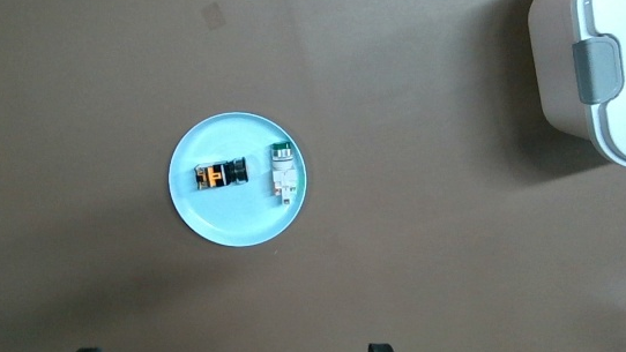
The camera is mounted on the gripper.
The blue plate is roughly 0.185 m across.
The picture puts the blue plate at a depth of 0.625 m.
